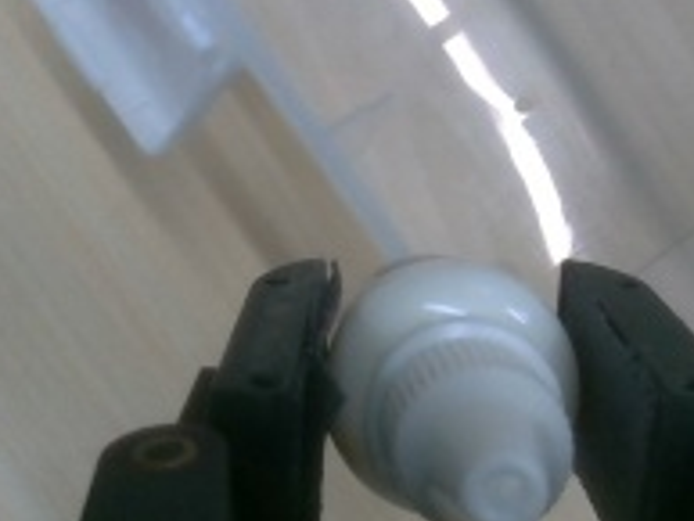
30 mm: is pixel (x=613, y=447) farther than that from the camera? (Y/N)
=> Y
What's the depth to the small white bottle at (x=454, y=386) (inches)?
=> It's about 3.1 in away.
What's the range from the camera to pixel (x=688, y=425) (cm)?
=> 7.2 cm.
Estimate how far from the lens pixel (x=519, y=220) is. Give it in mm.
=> It's about 272 mm away.
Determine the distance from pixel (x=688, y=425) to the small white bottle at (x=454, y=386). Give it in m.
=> Roughly 0.022 m in a straight line.
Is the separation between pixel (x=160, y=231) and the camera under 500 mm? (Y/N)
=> Y
